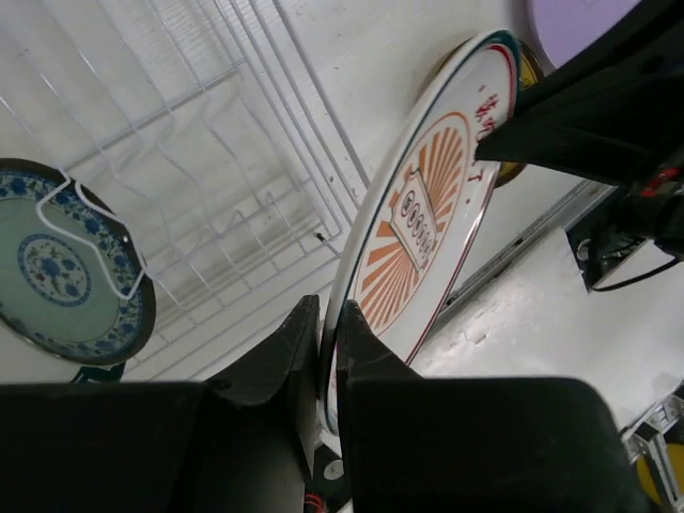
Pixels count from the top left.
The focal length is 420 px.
The surface at (184, 73) is how far from the camera? 0.33 m
Compare the surface at (13, 148) with the surface at (490, 278): which one is closer to the camera? the surface at (13, 148)
How far is the surface at (609, 311) from me, looking through this camera? 0.63 m
Camera-to-surface at (409, 241) range? 0.20 m
I'd like the distance from the camera to the surface at (428, 487). 0.03 m
Is the camera more than 1 m away from the surface at (568, 214)? Return a boolean. false
